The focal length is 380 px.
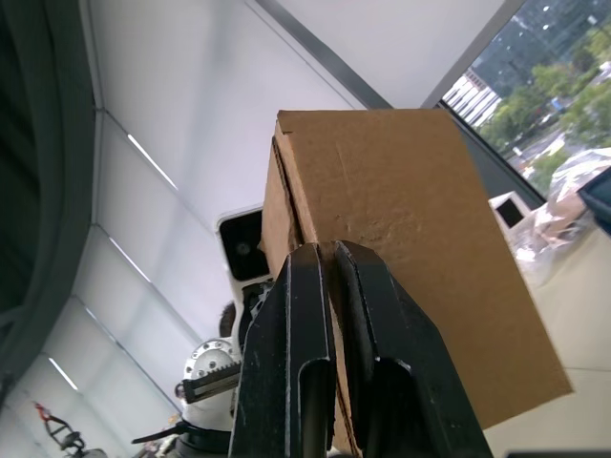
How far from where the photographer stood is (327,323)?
0.067 meters

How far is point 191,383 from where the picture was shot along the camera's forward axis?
17.6cm

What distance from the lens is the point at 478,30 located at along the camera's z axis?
0.959 metres

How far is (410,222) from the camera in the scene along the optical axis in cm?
11.4

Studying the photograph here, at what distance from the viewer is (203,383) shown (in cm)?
17.8

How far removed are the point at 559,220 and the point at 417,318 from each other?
590mm

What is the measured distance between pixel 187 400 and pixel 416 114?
0.160 metres

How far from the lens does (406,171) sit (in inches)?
4.70

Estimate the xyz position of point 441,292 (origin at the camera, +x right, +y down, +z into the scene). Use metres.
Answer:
(0.039, 0.019, 0.109)

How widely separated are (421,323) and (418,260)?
4.6 centimetres

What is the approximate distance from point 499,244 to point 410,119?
0.050 meters

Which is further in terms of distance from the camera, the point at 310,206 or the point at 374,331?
the point at 310,206

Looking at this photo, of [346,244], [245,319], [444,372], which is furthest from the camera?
[245,319]

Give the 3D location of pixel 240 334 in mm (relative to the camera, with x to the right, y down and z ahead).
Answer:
(-40, 64, 224)

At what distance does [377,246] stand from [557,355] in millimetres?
62

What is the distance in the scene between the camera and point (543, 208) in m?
0.587

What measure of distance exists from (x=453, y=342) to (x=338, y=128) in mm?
73

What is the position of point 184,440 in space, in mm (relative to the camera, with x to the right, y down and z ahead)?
(-89, 154, 267)

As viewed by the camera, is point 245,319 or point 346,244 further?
point 245,319

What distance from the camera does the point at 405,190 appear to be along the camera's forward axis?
0.385 ft

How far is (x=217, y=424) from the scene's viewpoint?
0.881 feet

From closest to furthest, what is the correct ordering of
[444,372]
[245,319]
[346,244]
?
[444,372]
[346,244]
[245,319]

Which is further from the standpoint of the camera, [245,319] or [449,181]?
[245,319]
